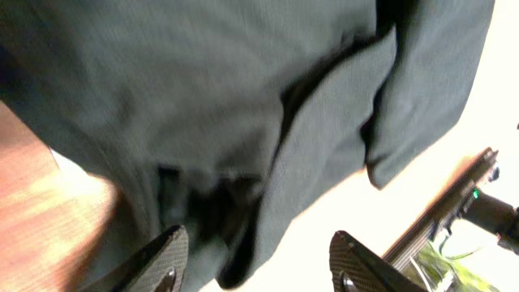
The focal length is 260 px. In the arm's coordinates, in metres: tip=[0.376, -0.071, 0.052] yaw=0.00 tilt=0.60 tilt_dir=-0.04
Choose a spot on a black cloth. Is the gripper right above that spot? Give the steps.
Black cloth: pixel (222, 101)
Spot straight below the gripper: (209, 184)
Error right in the image ≈ 0.009 m
Error up in the image ≈ 0.040 m
Image right, in the arm's axes = (cos(yaw), sin(yaw)) = (cos(0.00), sin(0.00)) = (1.000, 0.000)
Image up, in the arm's axes = (-sin(yaw), cos(yaw)) = (0.000, 1.000)
Move = error right * image right + error up * image up = 0.009 * (1.000, 0.000) + 0.040 * (0.000, 1.000) = (0.009, 0.040) m
Target = tip + move = (0.376, -0.071) + (0.009, 0.040) = (0.385, -0.031) m
Length of the move = sqrt(0.009^2 + 0.040^2) = 0.041 m
Lined up (within 0.02 m)? 0.041 >= 0.02, so no
